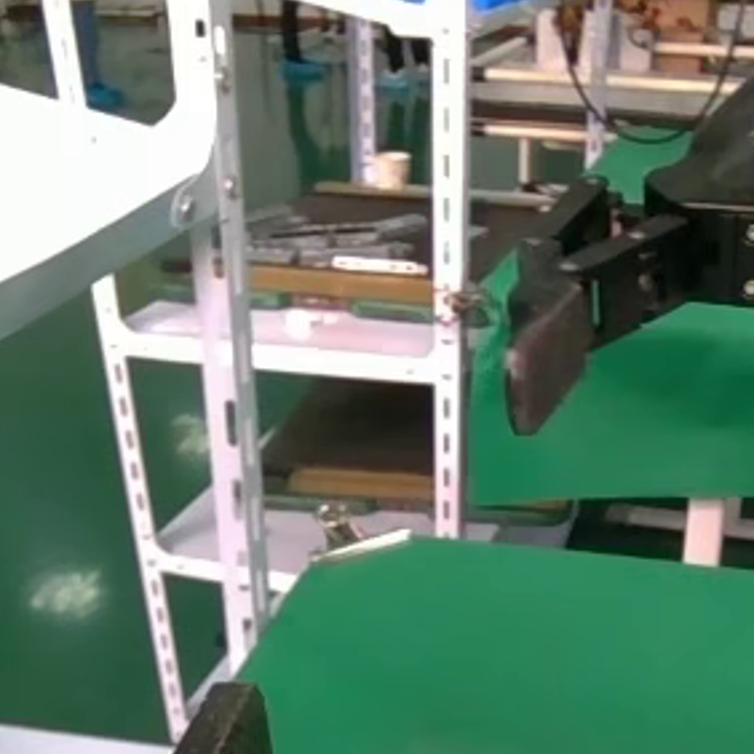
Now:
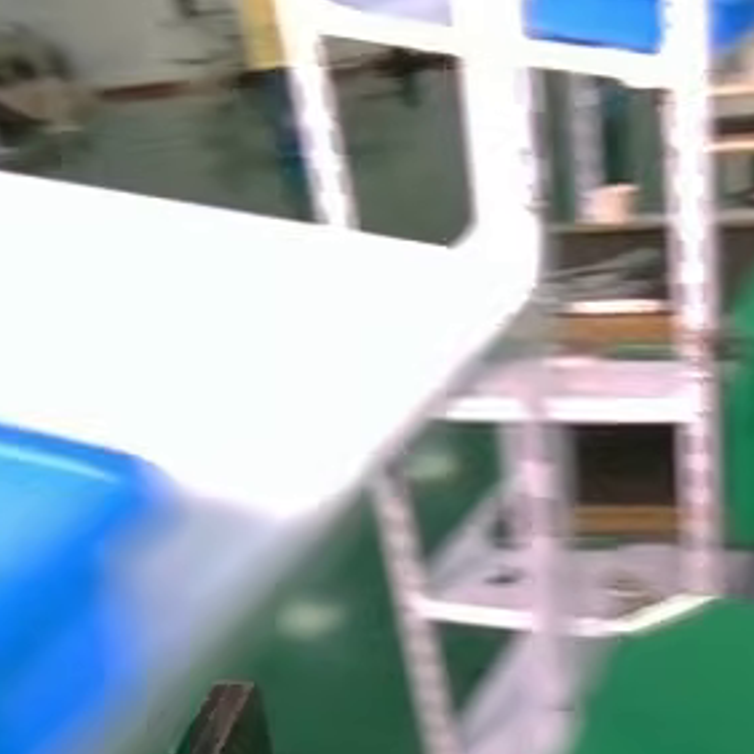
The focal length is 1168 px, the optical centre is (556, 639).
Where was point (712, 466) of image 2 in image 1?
[454, 429]
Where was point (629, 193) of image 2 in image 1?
[404, 161]
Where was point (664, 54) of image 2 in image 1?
[429, 3]
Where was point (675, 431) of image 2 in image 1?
[431, 397]
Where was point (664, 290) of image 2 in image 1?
[427, 253]
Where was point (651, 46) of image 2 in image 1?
out of view
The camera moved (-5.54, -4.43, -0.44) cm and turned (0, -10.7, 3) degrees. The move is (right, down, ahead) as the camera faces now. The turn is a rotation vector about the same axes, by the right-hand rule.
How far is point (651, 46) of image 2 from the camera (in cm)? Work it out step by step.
Match in image 1: out of view, so can't triangulate
Depth ~ 117.3 cm
